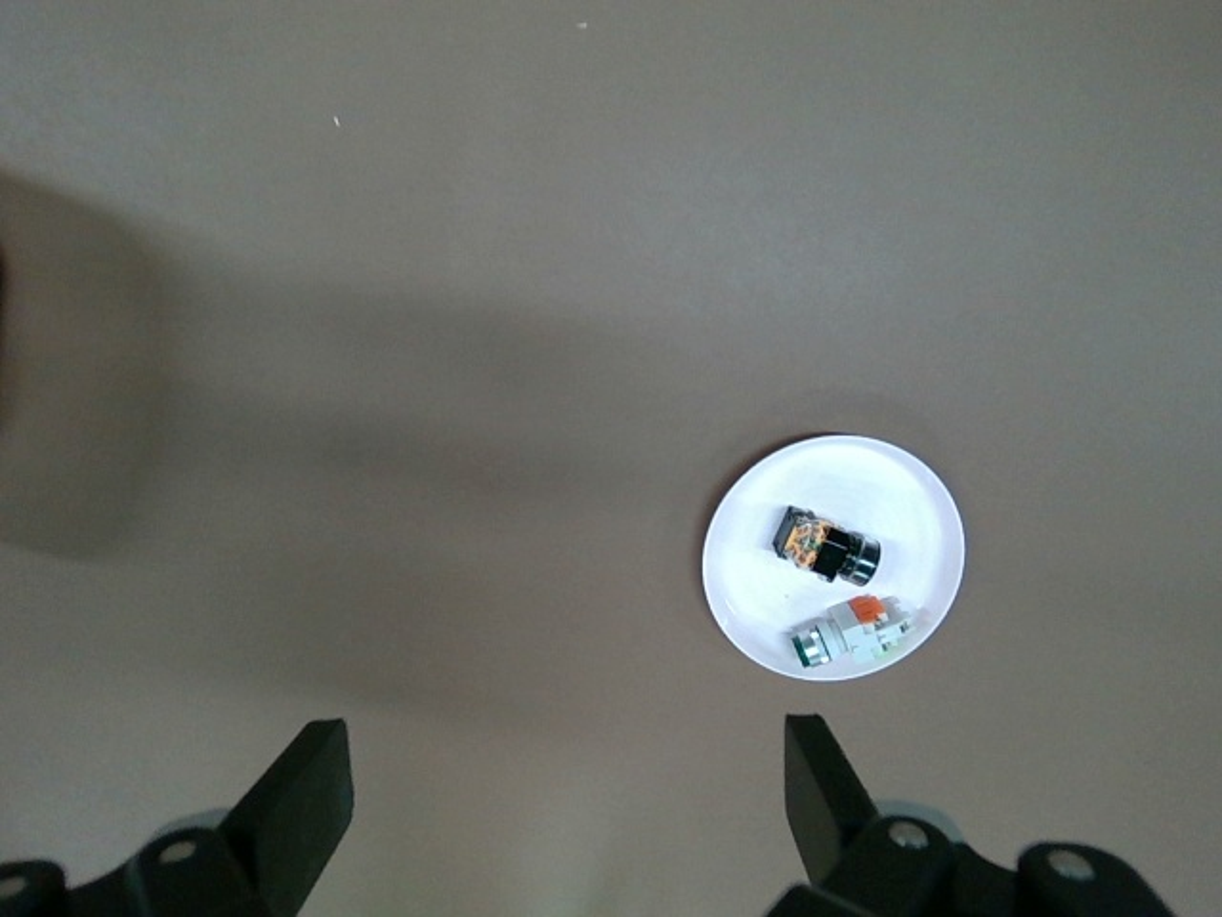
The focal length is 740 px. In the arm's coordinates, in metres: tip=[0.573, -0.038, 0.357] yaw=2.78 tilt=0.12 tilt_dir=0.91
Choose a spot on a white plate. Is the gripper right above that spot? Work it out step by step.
White plate: at (860, 482)
Spot straight below the gripper: (612, 429)
Offset right in the picture ≈ 0.173 m
Offset up in the picture ≈ -0.038 m
Picture right, in the arm's axes = (cos(yaw), sin(yaw)) = (cos(2.78), sin(2.78)) = (-0.935, 0.354)
Picture up, in the arm's axes = (-sin(yaw), cos(yaw)) = (-0.354, -0.935)
Move = offset right * picture right + offset up * picture up = 0.173 * (-0.935, 0.354) + (-0.038) * (-0.354, -0.935) = (-0.148, 0.097) m
New position = tip + move = (0.573, -0.038) + (-0.148, 0.097) = (0.425, 0.059) m
Length of the move = sqrt((-0.148)^2 + 0.097^2) = 0.177 m
Lined up (within 0.02 m)? 0.177 >= 0.02, so no
